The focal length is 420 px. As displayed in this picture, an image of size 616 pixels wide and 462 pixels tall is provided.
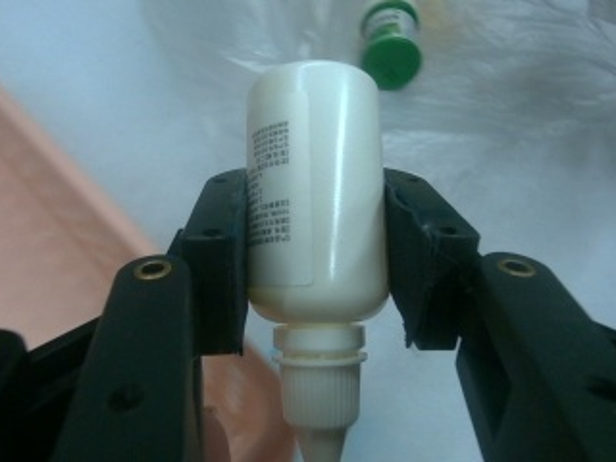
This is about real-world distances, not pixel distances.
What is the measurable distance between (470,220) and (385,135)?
0.246ft

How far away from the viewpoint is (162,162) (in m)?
0.238

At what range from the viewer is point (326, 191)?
0.077 meters

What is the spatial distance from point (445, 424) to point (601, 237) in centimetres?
15.6

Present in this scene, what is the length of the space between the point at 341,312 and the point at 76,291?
164mm

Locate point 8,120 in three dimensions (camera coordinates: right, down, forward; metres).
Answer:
(-0.108, -0.040, 0.145)

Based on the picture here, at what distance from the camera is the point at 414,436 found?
0.183 m

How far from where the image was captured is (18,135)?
14.8 cm

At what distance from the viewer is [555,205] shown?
0.263 meters

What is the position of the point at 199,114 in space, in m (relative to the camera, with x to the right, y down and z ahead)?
(-0.069, -0.073, 0.260)

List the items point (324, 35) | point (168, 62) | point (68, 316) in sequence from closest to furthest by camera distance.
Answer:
point (68, 316) < point (168, 62) < point (324, 35)

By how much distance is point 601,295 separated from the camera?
23.4cm

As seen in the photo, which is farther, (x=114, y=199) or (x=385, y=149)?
(x=385, y=149)

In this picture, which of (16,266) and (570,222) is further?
(570,222)

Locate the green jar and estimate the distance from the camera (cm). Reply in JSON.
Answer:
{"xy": [393, 39], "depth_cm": 26.4}

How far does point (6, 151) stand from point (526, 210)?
0.933 feet

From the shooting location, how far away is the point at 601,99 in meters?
0.320

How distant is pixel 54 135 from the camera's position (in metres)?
0.238

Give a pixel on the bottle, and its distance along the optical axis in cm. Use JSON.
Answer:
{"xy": [316, 183], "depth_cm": 7.7}
